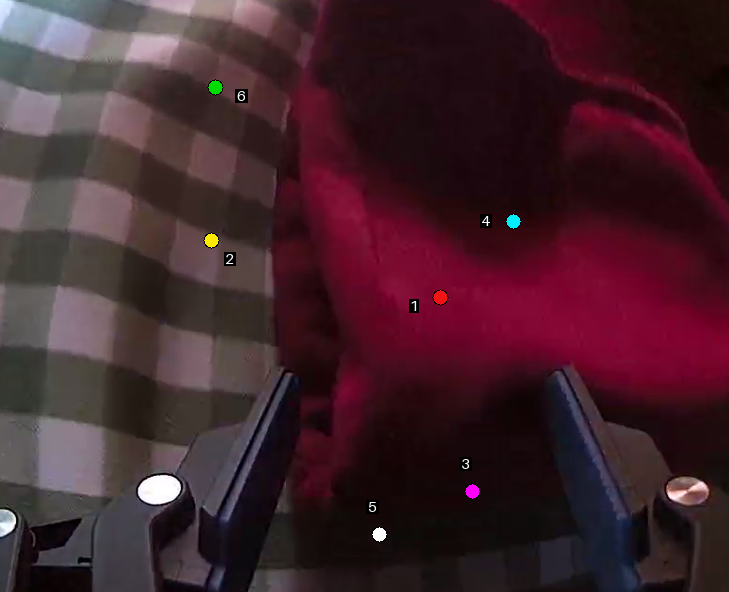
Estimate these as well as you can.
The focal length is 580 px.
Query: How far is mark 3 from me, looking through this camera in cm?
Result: 12.4
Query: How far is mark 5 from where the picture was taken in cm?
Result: 13.3
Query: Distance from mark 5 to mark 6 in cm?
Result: 12.8
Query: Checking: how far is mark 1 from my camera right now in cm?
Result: 12.7
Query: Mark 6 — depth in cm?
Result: 15.6
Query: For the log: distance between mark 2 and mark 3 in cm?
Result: 8.6
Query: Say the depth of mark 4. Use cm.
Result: 16.1
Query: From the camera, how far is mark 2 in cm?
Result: 14.0
